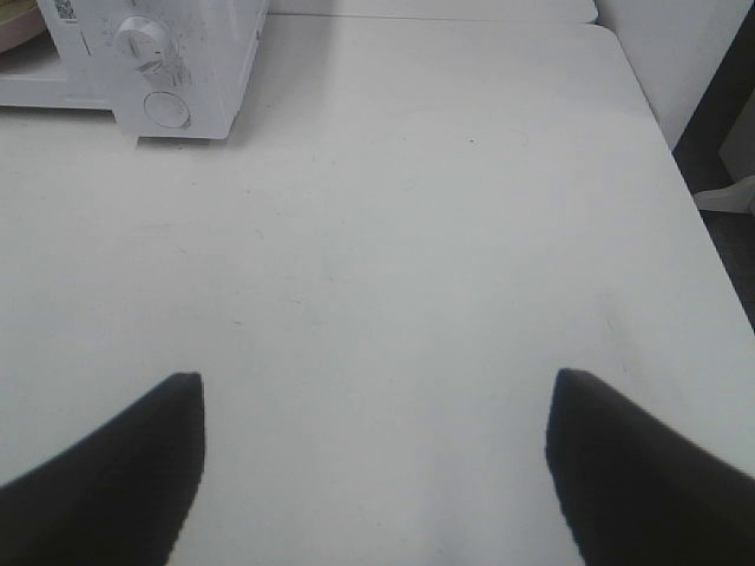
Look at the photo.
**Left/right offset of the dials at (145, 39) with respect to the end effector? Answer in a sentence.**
The sideways correction needed to align the end effector with the dials at (145, 39) is 158 mm left.

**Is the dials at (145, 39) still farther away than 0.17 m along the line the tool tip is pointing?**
Yes

